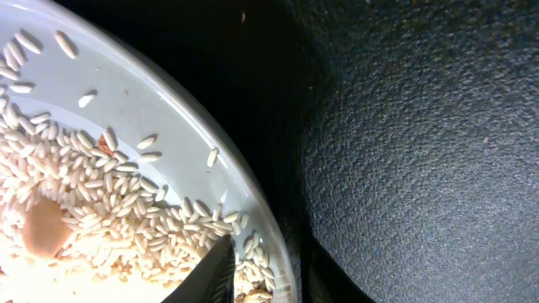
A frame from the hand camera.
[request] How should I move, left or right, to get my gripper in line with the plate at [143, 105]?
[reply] left
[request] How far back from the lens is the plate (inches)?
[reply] 3.3 inches
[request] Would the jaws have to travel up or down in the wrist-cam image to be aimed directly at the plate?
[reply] up
